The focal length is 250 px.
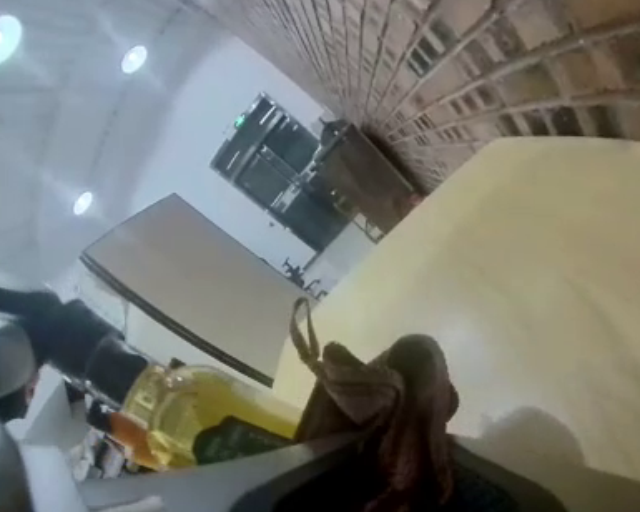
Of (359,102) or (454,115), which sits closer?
(454,115)

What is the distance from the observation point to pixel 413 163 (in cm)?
147.8

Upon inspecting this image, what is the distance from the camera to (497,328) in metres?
0.135

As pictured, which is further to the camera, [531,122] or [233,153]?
[233,153]

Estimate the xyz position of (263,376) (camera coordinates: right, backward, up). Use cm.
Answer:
(-38.6, -150.8, -72.9)

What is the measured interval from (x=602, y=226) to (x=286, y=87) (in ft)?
19.066

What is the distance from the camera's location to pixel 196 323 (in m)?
1.504

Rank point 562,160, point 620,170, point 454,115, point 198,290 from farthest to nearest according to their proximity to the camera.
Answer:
point 198,290 > point 454,115 > point 562,160 > point 620,170

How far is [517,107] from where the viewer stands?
0.270 metres

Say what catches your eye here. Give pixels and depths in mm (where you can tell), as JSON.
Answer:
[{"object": "bunched brown cloth", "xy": [401, 389], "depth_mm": 83}, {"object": "bottle", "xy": [196, 413]}]

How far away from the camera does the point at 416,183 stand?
6.318ft

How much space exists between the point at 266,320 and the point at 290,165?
4239 mm

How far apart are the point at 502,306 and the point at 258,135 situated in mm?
5817

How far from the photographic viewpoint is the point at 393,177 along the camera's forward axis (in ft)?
6.008

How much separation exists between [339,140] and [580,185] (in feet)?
5.715

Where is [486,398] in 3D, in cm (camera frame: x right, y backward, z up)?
(9.4, -10.8, -8.2)

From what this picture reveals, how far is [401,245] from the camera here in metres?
0.379

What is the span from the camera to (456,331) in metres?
0.167
